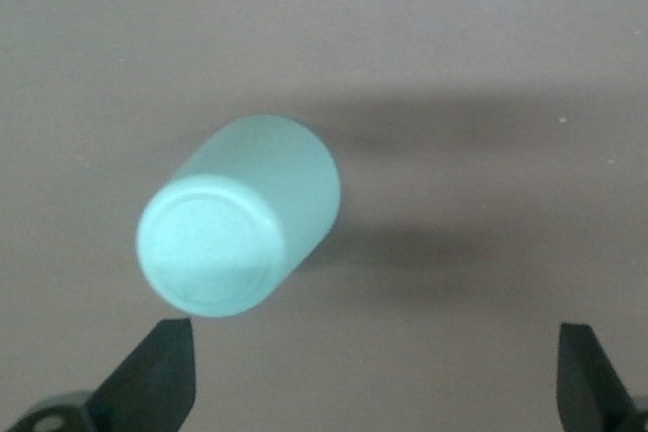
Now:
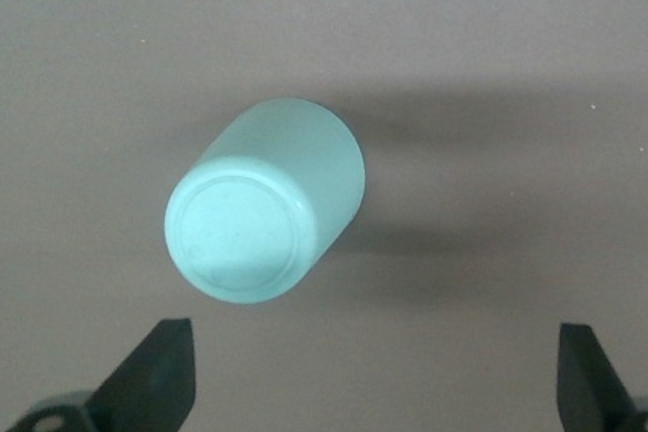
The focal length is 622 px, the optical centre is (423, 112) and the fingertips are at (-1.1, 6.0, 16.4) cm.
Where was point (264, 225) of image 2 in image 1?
[233, 241]
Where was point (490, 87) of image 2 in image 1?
[463, 100]
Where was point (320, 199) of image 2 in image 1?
[291, 215]
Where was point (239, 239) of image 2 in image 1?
[209, 255]
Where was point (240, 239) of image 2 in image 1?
[210, 255]
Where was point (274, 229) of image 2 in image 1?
[243, 245]
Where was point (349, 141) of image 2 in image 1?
[323, 156]
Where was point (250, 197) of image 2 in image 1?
[219, 214]
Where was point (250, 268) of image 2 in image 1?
[220, 282]
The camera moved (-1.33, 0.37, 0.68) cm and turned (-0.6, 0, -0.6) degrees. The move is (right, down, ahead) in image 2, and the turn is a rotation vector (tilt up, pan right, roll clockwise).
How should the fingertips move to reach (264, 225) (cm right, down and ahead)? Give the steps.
Same point in image 1: (233, 241)
Lens distortion: small
With the camera's turn undone = (233, 241) rotated by (0.6, 0, 0.6) degrees = (232, 232)
Parallax in x = 232 − 264 = -32 px
Pixels from centre = 232 − 423 = -191 px
Depth = (focal length × move right − pixels from centre × move ahead) / parallax = (622 × (-1.33) − (-191) × 0.68) / (-32) = (-827.26 − (-129.88)) / (-32) = -697.38 / (-32) = 21.8 cm
Right of the camera = (x − centre x) × depth / focal length = (264 − 423) × 21.8 / 622 = -5.6 cm
Down from the camera = (y − centre y) × depth / focal length = (225 − 112) × 21.8 / 622 = 4.0 cm
Offset = (right, down, depth) − fingertips = (-5.6, 4.0, 21.8) − (-1.1, 6.0, 16.4) = (-4.5, -2.0, 5.4) cm
Is that point where the fingertips would close? no
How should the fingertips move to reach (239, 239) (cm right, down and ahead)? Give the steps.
Same point in image 1: (209, 255)
Lens distortion: small
With the camera's turn undone = (209, 255) rotated by (0.6, 0, 0.6) degrees = (208, 246)
Parallax in x = 208 − 239 = -31 px
Pixels from centre = 208 − 423 = -215 px
Depth = (focal length × move right − pixels from centre × move ahead) / parallax = (622 × (-1.33) − (-215) × 0.68) / (-31) = (-827.26 − (-146.2)) / (-31) = -681.06 / (-31) = 22.0 cm
Right of the camera = (x − centre x) × depth / focal length = (239 − 423) × 22.0 / 622 = -6.5 cm
Down from the camera = (y − centre y) × depth / focal length = (239 − 112) × 22.0 / 622 = 4.5 cm
Offset = (right, down, depth) − fingertips = (-6.5, 4.5, 22.0) − (-1.1, 6.0, 16.4) = (-5.4, -1.5, 5.6) cm
Is that point where the fingertips would close? no
